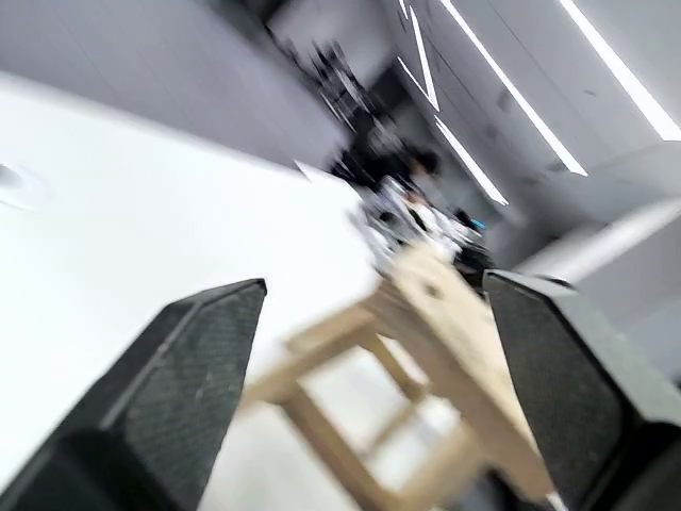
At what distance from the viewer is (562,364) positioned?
63mm

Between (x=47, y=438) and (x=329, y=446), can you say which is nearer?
(x=47, y=438)

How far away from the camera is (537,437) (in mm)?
72

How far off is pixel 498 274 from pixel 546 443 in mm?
43

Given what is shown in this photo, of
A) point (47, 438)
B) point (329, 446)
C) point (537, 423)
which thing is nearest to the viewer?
point (47, 438)

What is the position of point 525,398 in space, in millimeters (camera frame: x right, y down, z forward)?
(42, 31, 78)

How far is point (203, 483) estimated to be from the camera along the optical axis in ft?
0.22

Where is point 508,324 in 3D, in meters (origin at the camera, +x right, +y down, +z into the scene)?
(0.042, 0.014, 0.086)

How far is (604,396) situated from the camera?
0.05 metres

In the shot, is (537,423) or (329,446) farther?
(329,446)

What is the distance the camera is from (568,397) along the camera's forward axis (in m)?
0.06

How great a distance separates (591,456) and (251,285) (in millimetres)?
84

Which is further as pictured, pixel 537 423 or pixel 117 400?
pixel 537 423

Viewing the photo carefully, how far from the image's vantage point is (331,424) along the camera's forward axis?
232 millimetres

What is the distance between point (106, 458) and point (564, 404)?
7.9 centimetres

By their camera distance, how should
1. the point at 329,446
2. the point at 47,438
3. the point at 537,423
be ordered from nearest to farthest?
1. the point at 47,438
2. the point at 537,423
3. the point at 329,446

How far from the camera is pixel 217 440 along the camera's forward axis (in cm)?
7.3

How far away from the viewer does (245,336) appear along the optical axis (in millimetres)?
87

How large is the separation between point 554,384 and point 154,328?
0.08 metres

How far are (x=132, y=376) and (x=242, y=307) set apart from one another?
35mm

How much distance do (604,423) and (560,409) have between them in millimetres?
13

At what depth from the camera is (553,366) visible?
0.07 metres

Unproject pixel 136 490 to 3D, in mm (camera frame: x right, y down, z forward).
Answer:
(-35, 36, 52)
